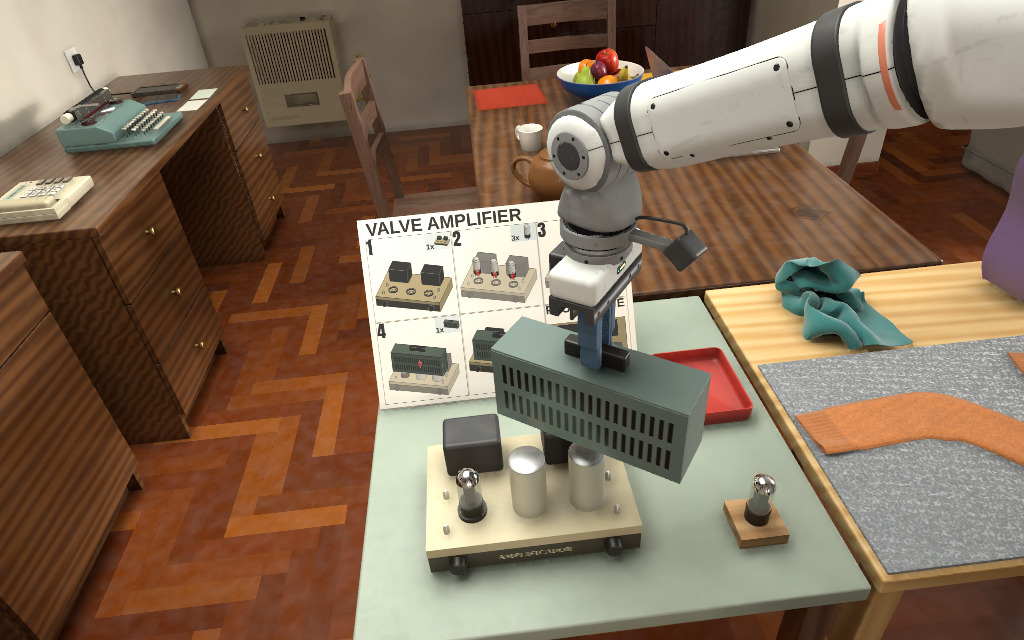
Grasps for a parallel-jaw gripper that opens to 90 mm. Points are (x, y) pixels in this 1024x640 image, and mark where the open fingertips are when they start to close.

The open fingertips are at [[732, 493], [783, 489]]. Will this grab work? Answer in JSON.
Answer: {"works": true}

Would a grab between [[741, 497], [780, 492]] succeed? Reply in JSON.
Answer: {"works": true}

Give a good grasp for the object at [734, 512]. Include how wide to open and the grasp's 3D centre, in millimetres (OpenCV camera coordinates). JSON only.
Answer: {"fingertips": [[741, 497], [779, 492]], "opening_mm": 47, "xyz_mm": [302, 213, 794]}

